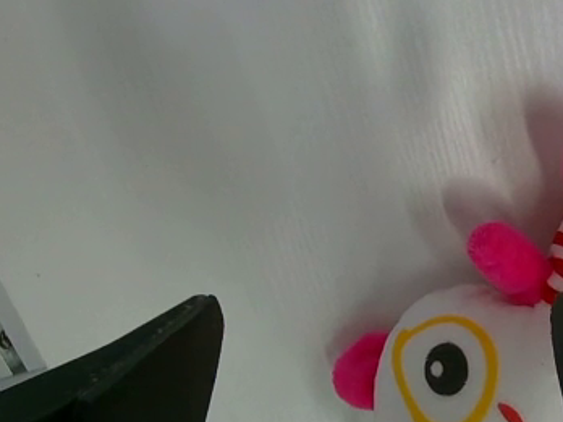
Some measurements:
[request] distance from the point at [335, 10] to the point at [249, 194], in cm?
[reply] 8.7
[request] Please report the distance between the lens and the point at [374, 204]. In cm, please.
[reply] 28.2
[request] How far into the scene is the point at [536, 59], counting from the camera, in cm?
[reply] 25.4
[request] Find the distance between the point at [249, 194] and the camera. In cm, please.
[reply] 28.5
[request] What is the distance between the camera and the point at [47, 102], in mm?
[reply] 279
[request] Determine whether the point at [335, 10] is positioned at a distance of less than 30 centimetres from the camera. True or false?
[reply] True
